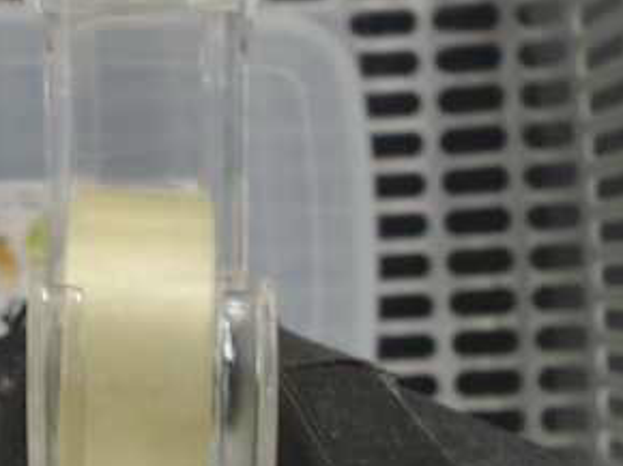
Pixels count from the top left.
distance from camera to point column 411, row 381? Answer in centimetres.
It's 49.5 cm away.

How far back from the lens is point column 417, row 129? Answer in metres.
I'd estimate 0.493 m.

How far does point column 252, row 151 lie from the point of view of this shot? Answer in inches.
16.0 in or so.

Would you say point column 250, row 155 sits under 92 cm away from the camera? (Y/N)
Y

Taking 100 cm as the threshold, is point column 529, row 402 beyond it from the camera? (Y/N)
N

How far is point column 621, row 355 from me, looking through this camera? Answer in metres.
Roughly 0.471 m.

